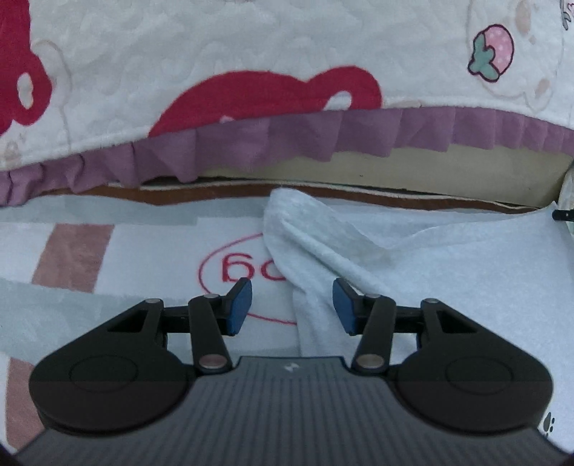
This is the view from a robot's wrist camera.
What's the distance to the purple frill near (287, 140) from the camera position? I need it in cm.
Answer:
Approximately 21.8 centimetres.
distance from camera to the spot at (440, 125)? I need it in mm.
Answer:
Close to 220 millimetres.
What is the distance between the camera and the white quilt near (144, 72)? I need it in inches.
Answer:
It's roughly 6.4 inches from the lens.
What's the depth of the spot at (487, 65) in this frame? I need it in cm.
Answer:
About 17.6 centimetres from the camera.
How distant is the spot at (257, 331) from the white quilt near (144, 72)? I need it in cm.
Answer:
That's roughly 20.6 centimetres.
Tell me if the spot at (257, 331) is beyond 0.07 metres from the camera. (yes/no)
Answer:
Yes.
